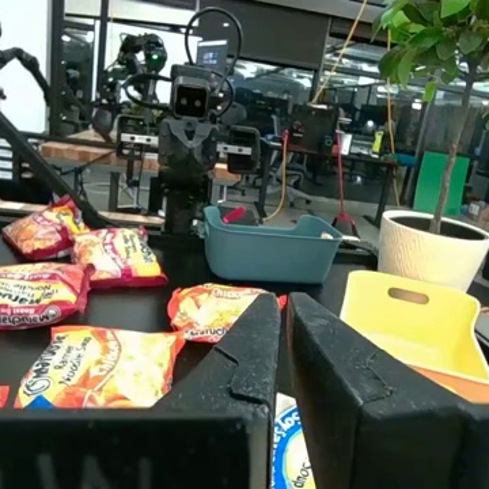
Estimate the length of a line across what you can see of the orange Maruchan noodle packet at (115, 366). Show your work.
True size ≈ 10.4 cm
Opposite edges: (33, 366), (171, 366)
Size in the image = 171 − 33 = 138 px
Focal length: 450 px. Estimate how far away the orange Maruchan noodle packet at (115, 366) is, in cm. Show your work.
Depth = focal length × true size / size in the image = 450 × 10.4 / 138 = 33.9 cm
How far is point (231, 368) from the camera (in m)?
0.069
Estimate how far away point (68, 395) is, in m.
0.308
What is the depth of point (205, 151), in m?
0.557
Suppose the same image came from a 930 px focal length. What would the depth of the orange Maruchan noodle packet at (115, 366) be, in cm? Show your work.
Depth = focal length × true size / size in the image = 930 × 10.4 / 138 = 70.1 cm
